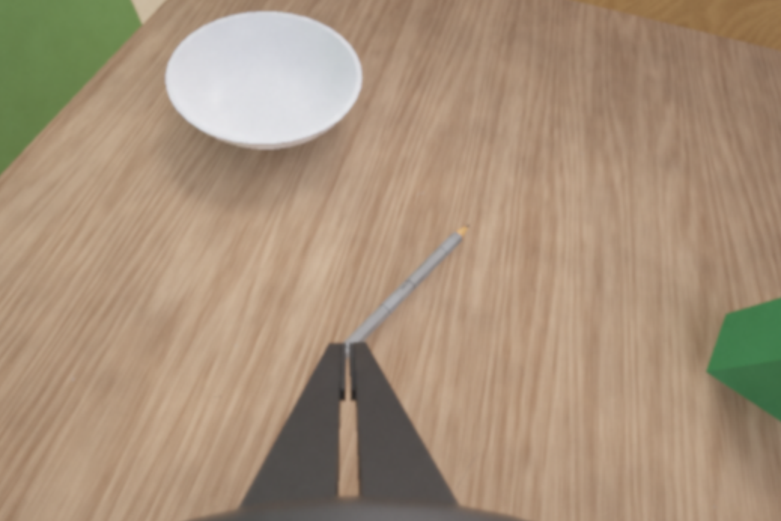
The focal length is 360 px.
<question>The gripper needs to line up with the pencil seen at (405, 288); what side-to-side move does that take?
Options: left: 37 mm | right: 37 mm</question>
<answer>right: 37 mm</answer>
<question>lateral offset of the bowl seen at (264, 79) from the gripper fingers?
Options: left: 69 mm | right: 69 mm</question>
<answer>left: 69 mm</answer>
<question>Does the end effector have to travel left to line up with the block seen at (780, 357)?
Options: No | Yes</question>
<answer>No</answer>
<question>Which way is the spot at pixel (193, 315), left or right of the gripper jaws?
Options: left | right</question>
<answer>left</answer>
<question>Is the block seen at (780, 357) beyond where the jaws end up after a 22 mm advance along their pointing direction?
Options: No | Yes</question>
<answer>Yes</answer>
